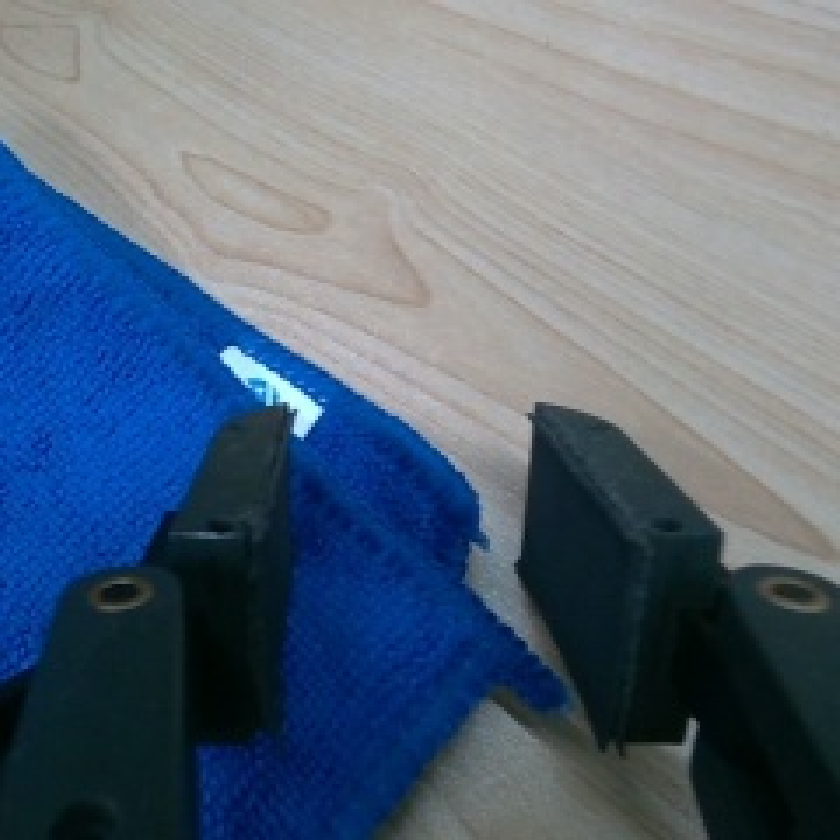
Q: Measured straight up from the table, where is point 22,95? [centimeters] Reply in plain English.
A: Measured up from the table, point 22,95 is at 0.0 cm.
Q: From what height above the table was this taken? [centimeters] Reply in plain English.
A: The camera is 10.9 cm above the table.
